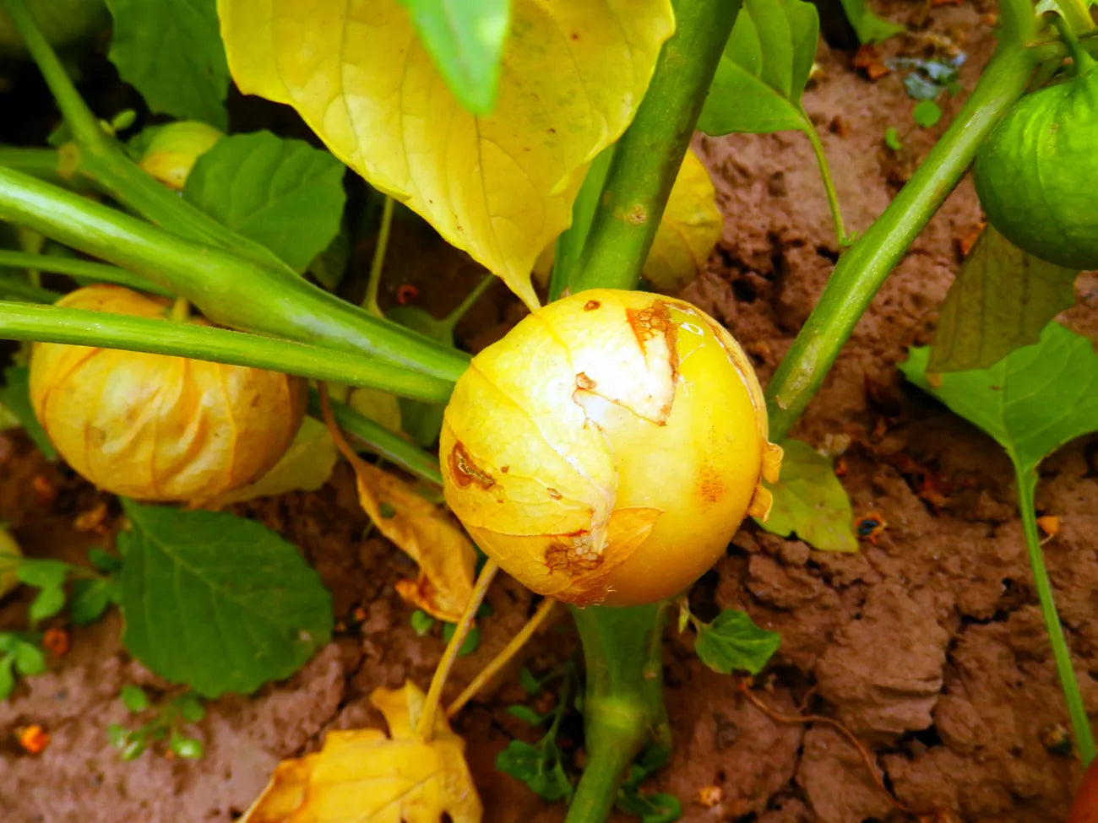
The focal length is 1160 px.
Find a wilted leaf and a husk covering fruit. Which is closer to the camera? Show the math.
Wilted leaf: pixel (416, 537), depth ≈ 25.1 cm
Husk covering fruit: pixel (607, 448), depth ≈ 17.0 cm
Comparison: 17.0 < 25.1
Closer: husk covering fruit
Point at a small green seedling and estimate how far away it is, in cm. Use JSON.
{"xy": [158, 724], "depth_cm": 27.7}
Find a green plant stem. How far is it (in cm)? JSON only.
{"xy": [892, 238], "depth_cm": 19.6}
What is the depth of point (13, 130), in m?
0.304
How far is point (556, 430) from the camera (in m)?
0.170
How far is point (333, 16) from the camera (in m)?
0.175
